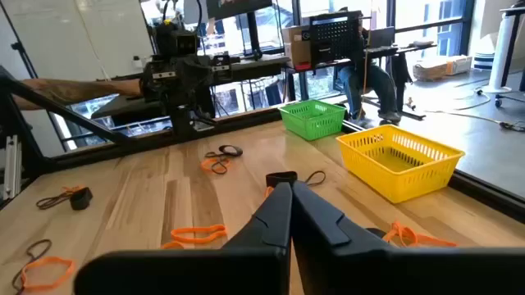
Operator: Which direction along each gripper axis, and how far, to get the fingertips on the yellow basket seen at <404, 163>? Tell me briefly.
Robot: It's 21.9 cm right, 12.8 cm down and 31.6 cm forward.
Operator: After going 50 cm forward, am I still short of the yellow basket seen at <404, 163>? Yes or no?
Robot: No.
